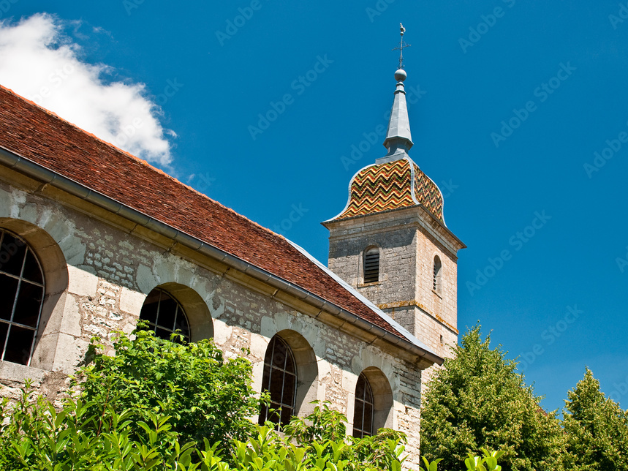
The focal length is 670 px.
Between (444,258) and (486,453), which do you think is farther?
(444,258)

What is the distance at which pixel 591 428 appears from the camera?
17596 mm

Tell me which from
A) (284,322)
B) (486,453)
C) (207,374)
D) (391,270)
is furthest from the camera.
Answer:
(391,270)

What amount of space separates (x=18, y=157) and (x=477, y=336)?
13.3m

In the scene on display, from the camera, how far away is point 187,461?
3.98 m

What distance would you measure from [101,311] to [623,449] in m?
14.9

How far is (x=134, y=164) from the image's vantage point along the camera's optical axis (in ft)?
33.0

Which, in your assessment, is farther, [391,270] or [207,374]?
[391,270]

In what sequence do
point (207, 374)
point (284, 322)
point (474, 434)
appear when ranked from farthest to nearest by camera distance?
point (474, 434)
point (284, 322)
point (207, 374)

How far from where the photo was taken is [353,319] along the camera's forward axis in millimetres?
9730

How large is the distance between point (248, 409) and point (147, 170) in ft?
15.7

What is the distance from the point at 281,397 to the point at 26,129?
4.82 meters

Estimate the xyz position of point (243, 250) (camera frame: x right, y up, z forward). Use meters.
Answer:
(-1.02, -0.22, 9.74)

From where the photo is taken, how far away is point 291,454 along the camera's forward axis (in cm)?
427

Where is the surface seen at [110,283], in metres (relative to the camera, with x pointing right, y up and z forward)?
(-2.21, -0.52, 7.33)

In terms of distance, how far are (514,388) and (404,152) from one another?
13580mm

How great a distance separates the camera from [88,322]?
23.1 ft

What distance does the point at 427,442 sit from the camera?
15.4 meters

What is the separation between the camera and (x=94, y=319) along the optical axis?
7.09 metres

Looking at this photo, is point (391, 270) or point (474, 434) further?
point (391, 270)

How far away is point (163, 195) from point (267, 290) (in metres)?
2.08

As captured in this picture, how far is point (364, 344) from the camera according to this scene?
1041 centimetres

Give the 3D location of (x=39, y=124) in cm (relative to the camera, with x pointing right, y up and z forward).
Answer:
(-352, 142, 865)
